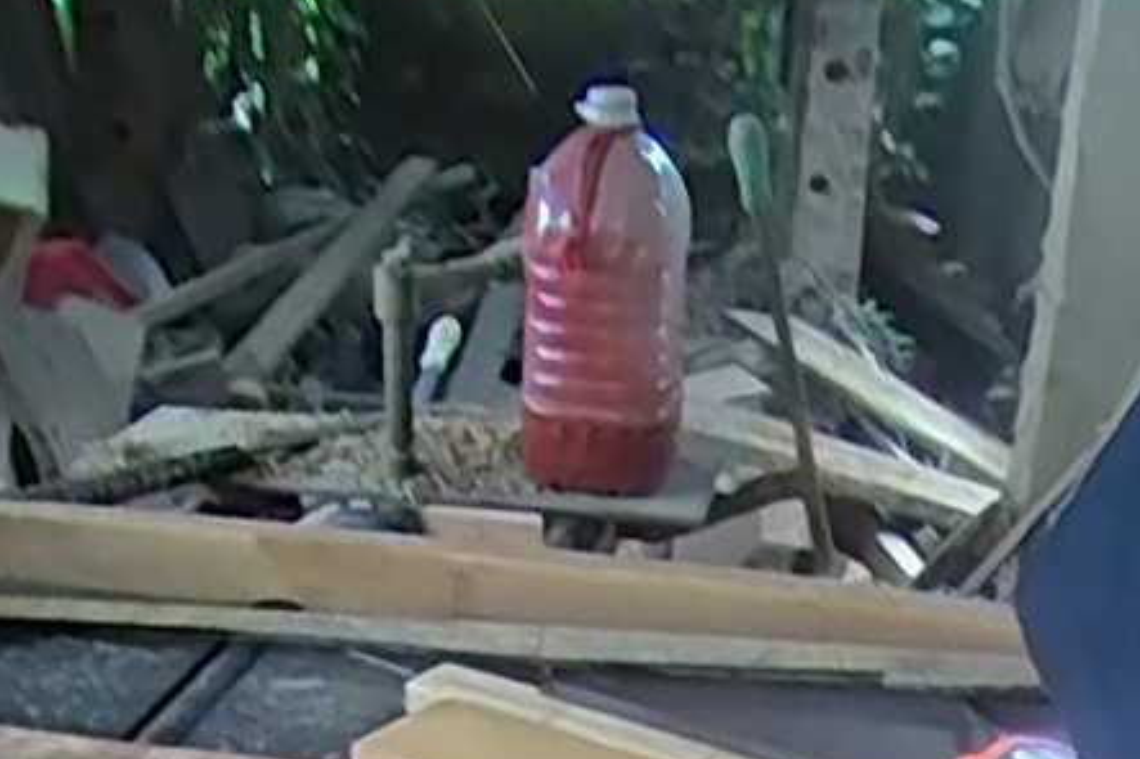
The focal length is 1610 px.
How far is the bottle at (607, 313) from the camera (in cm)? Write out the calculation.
Opposite edges: (609, 81), (601, 495)
Real span ≈ 38.0 cm
Apparent span = √((609 − 601)² + (495 − 81)²) = 414 px
Depth = focal length × real span ÷ apparent span = 1610 × 38.0 ÷ 414 = 147.8 cm
